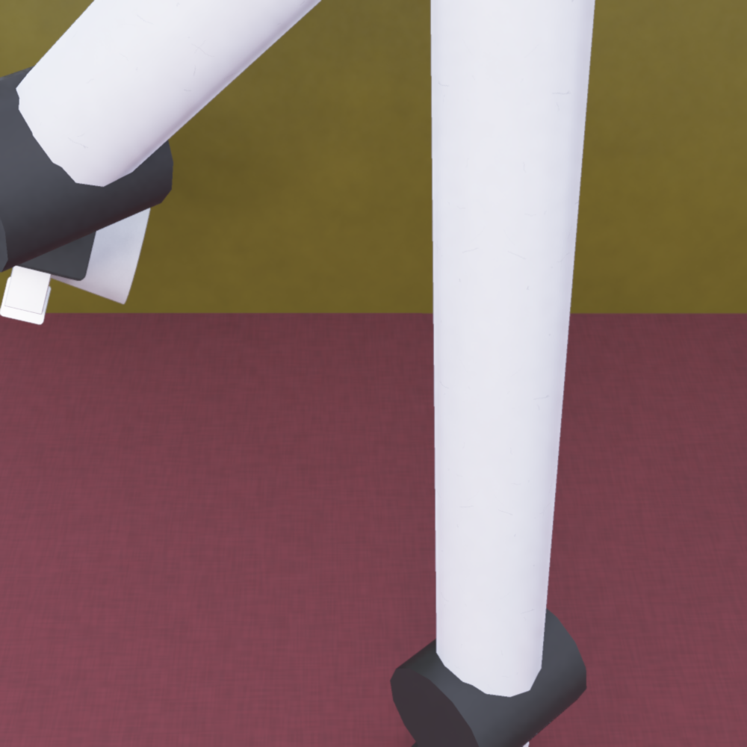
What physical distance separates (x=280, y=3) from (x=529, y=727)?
13.20 inches

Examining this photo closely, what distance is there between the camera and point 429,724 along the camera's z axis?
0.54m

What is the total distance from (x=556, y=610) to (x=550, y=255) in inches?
16.41

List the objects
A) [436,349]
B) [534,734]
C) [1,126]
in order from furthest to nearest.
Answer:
[534,734]
[436,349]
[1,126]

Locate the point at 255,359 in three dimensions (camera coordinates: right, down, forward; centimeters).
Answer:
(-9.1, -1.1, 90.7)

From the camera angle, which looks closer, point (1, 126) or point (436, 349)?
point (1, 126)

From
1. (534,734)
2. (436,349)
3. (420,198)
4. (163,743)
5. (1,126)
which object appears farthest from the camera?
(420,198)

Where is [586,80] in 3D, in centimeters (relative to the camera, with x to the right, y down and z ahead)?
(6.3, -8.7, 34.7)

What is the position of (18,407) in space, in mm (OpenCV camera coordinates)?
(-261, 25, 862)

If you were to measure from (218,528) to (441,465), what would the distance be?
0.37 meters

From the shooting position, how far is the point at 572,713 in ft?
2.26

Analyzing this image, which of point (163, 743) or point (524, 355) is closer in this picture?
point (524, 355)

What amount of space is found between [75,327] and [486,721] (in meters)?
0.54

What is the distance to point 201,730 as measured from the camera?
675 mm

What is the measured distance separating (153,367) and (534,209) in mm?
582

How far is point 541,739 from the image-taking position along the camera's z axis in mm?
676

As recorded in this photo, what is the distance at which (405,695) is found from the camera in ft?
1.77

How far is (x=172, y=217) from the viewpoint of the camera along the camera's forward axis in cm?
88.1

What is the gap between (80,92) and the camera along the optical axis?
37.6 cm

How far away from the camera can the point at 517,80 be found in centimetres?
33.3

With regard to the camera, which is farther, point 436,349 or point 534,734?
point 534,734

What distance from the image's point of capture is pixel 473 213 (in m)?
0.36

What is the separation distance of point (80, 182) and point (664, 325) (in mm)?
641
